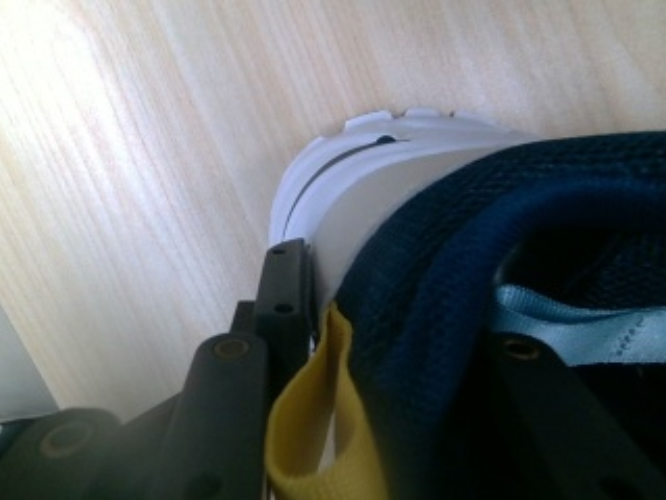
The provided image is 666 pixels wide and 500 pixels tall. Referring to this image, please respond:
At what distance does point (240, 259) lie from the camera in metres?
0.158

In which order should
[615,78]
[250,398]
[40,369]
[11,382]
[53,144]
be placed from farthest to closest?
[11,382]
[40,369]
[53,144]
[615,78]
[250,398]

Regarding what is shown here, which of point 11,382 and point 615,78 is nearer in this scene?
point 615,78

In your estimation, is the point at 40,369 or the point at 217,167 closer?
the point at 217,167

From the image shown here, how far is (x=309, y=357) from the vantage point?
3.08 inches

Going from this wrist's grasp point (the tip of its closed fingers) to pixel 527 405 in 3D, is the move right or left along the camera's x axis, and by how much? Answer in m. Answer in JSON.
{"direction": "right", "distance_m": 0.023}

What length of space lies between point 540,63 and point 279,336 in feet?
0.367

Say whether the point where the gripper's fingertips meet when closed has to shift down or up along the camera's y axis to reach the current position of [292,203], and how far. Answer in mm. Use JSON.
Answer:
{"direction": "up", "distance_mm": 20}

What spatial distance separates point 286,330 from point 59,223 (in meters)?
0.125

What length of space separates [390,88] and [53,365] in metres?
0.166

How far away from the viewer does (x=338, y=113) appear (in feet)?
0.468

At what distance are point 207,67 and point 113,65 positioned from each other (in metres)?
0.032

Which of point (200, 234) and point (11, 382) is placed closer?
point (200, 234)

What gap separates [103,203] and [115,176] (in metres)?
0.011

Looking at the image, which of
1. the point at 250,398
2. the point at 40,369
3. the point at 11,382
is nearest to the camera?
the point at 250,398

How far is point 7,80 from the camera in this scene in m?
0.148

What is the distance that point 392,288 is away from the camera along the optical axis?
2.95 inches

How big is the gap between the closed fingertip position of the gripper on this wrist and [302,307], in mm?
31

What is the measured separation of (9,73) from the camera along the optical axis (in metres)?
0.148

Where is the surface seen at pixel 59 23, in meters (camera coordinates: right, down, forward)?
(-0.090, -0.074, 0.143)

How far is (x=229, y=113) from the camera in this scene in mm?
145

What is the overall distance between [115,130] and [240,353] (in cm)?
11.4

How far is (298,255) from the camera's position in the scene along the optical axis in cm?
10.1

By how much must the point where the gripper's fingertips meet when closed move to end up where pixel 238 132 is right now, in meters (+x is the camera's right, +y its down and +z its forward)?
(-0.033, -0.045, 0.034)

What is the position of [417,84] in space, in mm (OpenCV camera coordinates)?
(25, -50, 138)

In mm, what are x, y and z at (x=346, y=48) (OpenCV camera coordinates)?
(4, -61, 137)

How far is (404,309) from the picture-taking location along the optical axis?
0.073 metres
